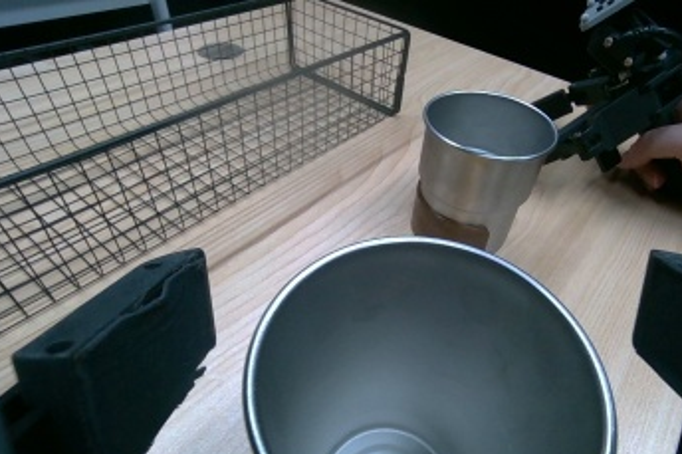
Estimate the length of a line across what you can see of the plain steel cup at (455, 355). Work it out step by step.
Physical size ≈ 8.4 cm
Opposite edges: (248, 355), (597, 355)
Size in the image = 597 - 248 = 349 px
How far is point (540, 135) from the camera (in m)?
0.26
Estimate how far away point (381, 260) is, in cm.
13.2
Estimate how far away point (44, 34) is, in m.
1.74
